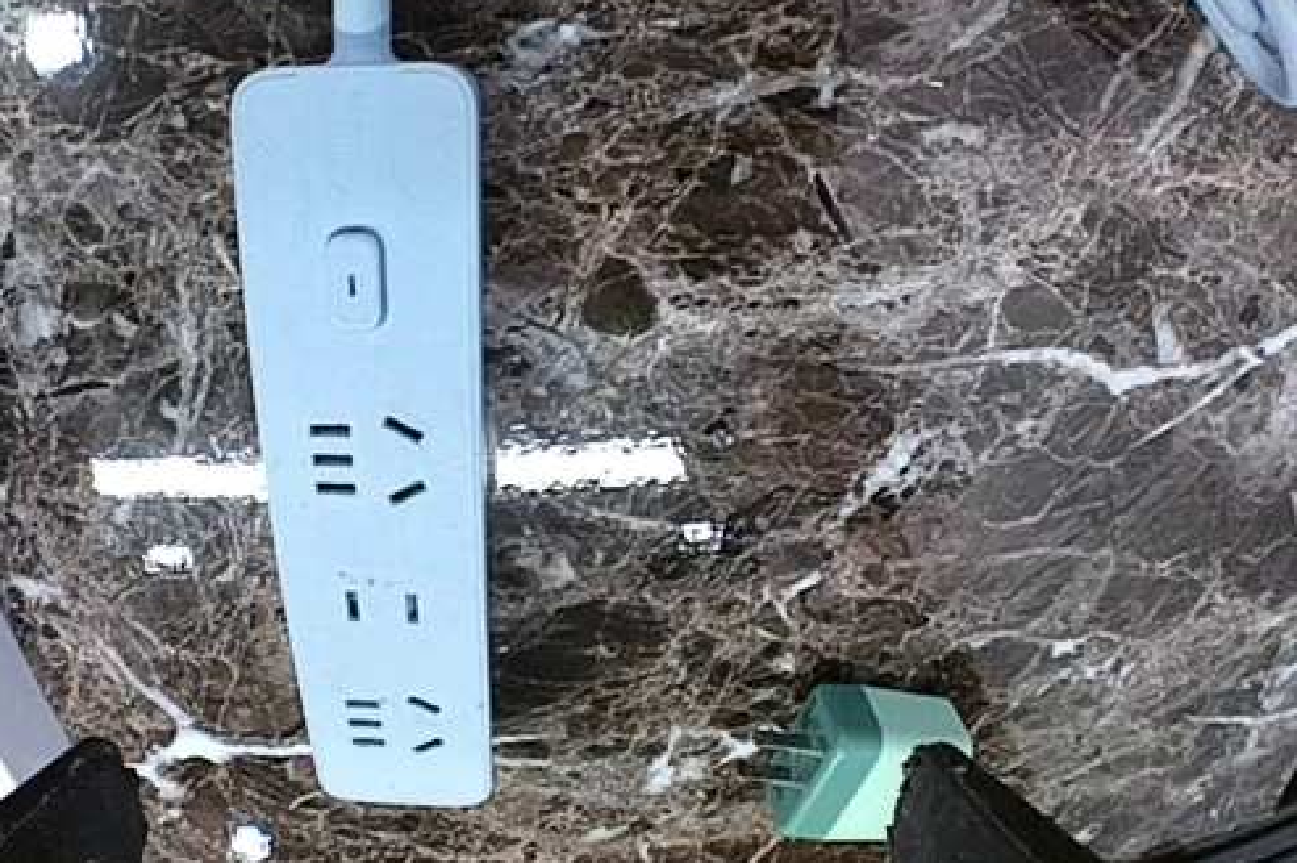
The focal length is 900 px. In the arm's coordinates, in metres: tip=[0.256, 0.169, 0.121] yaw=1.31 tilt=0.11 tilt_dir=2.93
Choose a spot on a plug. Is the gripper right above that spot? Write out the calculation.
Plug: at (837, 769)
Where the gripper would land: (524, 418)
Gap right in the picture ≈ 0.079 m
Gap up in the picture ≈ -0.088 m
Picture right, in the arm's axes = (cos(yaw), sin(yaw)) = (cos(1.31), sin(1.31)) = (0.258, 0.966)
Picture up, in the arm's axes = (-sin(yaw), cos(yaw)) = (-0.966, 0.258)
Move = gap right · picture right + gap up · picture up = 0.079 · (0.258, 0.966) + (-0.088) · (-0.966, 0.258) = (0.105, 0.054) m
Target = tip + move = (0.256, 0.169) + (0.105, 0.054) = (0.361, 0.223) m
Distance to move = √(0.105² + 0.054²) = 0.118 m
Lined up (within 0.02 m)? 0.118 ≥ 0.02, so no
